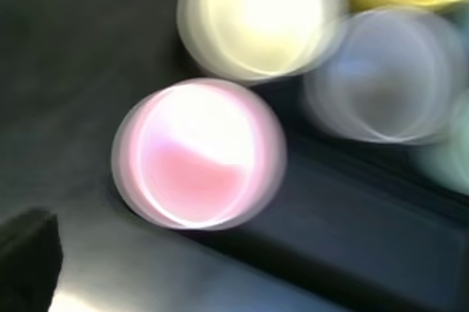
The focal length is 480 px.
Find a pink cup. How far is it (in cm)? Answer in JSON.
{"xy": [198, 148], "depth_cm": 24.2}
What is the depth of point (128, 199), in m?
0.316
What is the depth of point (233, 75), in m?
0.255
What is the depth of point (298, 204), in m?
0.327
